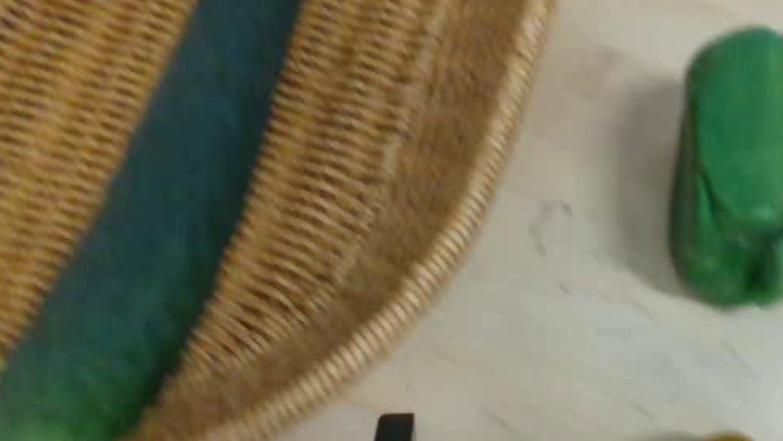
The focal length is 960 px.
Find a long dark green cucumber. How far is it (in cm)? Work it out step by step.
Location: (103, 342)
Endpoints: (107, 195), (220, 251)
Size in the image = √((220 − 107)² + (251 − 195)²) = 126 px
Physical size ≈ 3.6 cm
Distance = focal length × physical size ÷ size in the image = 960 × 3.6 ÷ 126 = 27.4 cm
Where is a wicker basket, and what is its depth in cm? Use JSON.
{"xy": [417, 39], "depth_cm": 36.5}
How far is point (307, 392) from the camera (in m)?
0.256
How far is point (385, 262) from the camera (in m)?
0.330
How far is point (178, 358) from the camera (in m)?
0.287
